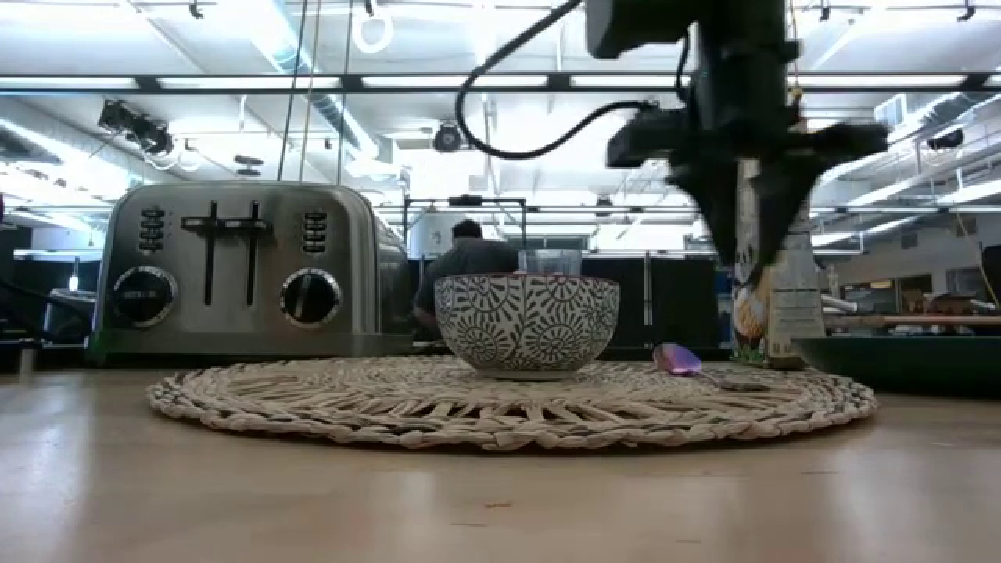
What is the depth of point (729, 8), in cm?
32.7
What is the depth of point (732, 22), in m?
0.33
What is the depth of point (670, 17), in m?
0.33
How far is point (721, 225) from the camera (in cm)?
33.1
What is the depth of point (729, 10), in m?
0.33
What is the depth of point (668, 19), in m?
0.33
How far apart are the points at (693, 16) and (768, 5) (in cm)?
4.4
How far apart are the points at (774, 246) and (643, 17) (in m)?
0.17
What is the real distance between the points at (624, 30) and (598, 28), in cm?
1.7
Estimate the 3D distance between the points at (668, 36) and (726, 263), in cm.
15.5
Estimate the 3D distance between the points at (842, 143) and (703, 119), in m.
0.10
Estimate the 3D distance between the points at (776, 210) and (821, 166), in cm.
3.6
